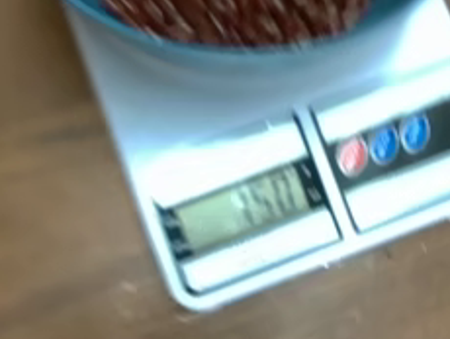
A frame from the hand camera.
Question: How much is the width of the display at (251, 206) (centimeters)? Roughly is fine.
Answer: Maybe 2 centimeters.

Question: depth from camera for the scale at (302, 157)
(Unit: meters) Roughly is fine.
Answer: Maybe 0.26 meters.

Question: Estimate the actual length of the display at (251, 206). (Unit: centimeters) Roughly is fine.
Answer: I'd put the display at (251, 206) at 5 centimeters.

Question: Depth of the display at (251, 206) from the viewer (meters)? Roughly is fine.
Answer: Looks like 0.26 meters.

